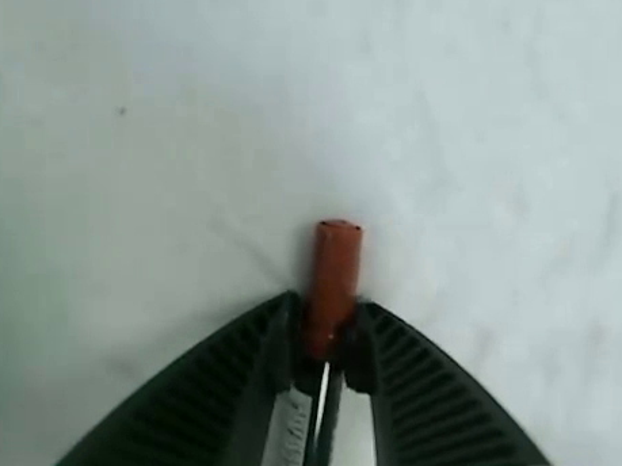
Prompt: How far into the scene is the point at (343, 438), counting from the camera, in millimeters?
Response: 155 mm

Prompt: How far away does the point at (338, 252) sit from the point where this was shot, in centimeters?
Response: 13.4 cm

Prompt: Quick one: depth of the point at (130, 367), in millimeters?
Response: 138 mm

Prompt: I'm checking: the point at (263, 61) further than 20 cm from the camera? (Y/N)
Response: N

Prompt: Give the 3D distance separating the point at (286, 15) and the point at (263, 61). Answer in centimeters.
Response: 1.0 cm

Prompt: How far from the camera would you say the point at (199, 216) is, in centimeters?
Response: 12.9 cm

